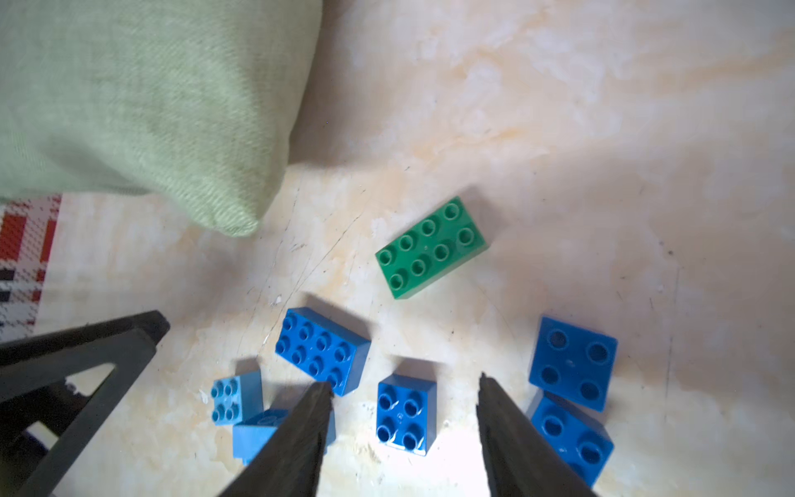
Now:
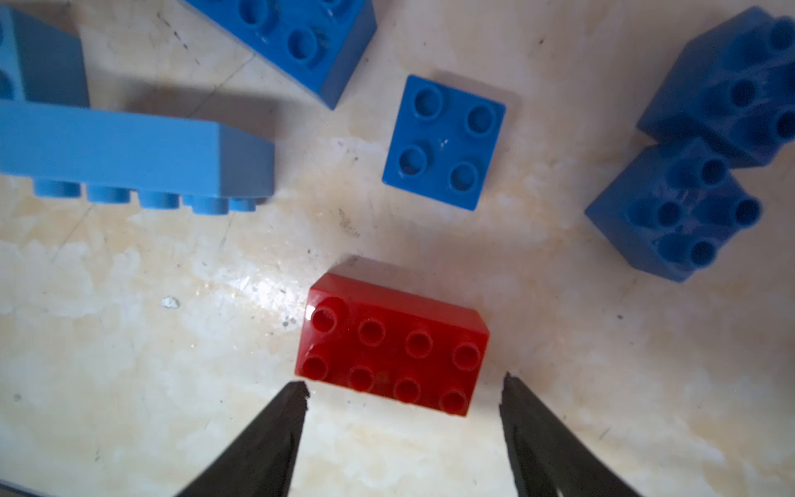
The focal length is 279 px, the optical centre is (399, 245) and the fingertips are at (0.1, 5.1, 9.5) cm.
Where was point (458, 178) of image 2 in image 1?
[406, 442]
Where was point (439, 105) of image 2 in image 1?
[390, 403]
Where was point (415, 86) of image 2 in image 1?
[379, 392]
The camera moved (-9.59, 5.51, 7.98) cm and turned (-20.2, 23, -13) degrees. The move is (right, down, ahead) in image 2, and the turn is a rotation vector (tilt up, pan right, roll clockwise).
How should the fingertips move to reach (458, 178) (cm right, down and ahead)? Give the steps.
Match in image 1: (406, 442)
Lens distortion: small
Without the rotation = (406, 442) rotated by (20.2, -23, 13) degrees = (265, 316)
Parallax in x = 265 − 458 = -193 px
Pixels from centre = 265 − 399 = -134 px
Depth = (focal length × move right − pixels from centre × move ahead) ÷ parallax = (279 × (-9.59) − (-134) × 7.98) ÷ (-193) = (-2675.61 − (-1069.32)) ÷ (-193) = -1606.29 ÷ (-193) = 8.3 cm
Right of the camera = (x − centre x) × depth ÷ focal length = (458 − 399) × 8.3 ÷ 279 = 1.8 cm
Down from the camera = (y − centre y) × depth ÷ focal length = (178 − 245) × 8.3 ÷ 279 = -2.0 cm
Offset = (right, down, depth) − fingertips = (1.8, -2.0, 8.3) − (0.1, 5.1, 9.5) = (1.7, -7.1, -1.2) cm
Between the fingers? no
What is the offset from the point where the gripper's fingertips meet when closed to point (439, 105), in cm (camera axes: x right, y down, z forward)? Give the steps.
Match in image 1: (390, 403)
Lens distortion: small
Without the rotation = (390, 403) rotated by (20.2, -23, 13) degrees = (253, 282)
Parallax in x = 253 − 439 = -186 px
Pixels from centre = 253 − 399 = -146 px
Depth = (focal length × move right − pixels from centre × move ahead) ÷ parallax = (279 × (-9.59) − (-146) × 7.98) ÷ (-186) = (-2675.61 − (-1165.08)) ÷ (-186) = -1510.53 ÷ (-186) = 8.1 cm
Right of the camera ≈ 1.2 cm
Down from the camera ≈ -3.8 cm
Offset = (right, down, depth) − fingertips = (1.2, -3.8, 8.1) − (0.1, 5.1, 9.5) = (1.1, -8.9, -1.4) cm
Between the fingers? no
